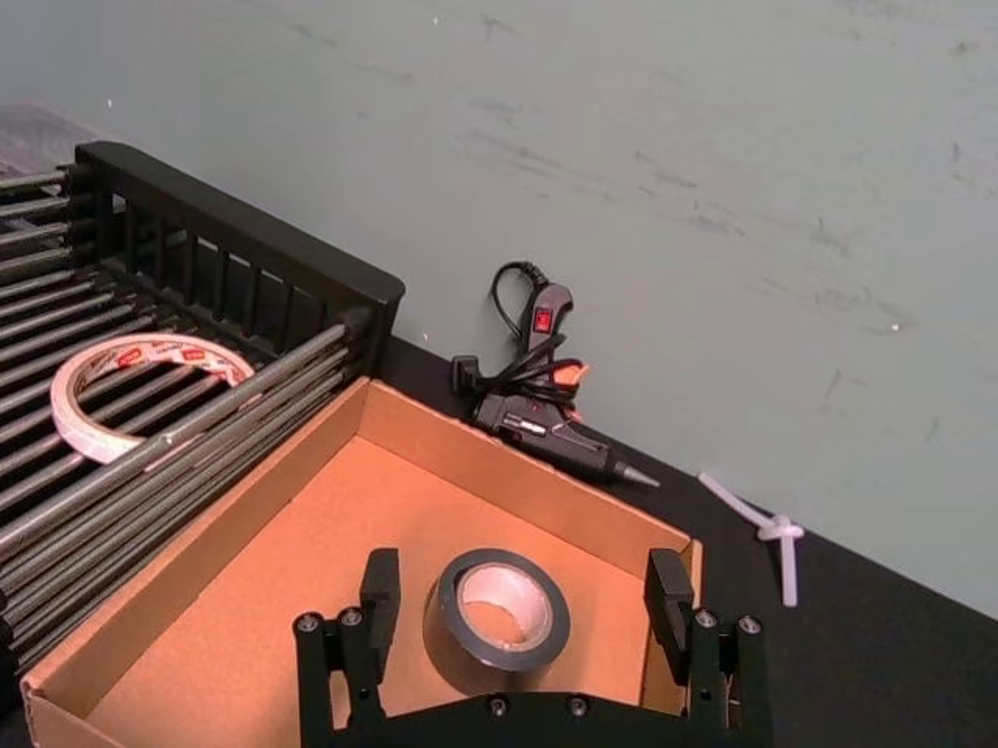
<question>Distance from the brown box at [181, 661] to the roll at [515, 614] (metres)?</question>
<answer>0.14 m</answer>
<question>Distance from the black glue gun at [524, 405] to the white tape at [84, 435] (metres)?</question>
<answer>0.23 m</answer>
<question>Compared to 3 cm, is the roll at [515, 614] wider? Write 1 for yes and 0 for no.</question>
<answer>1</answer>
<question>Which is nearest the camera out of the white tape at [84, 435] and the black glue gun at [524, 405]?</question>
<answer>The white tape</answer>
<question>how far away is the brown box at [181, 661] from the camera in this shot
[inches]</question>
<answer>9 in</answer>
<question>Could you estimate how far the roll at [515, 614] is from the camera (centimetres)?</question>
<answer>29 cm</answer>
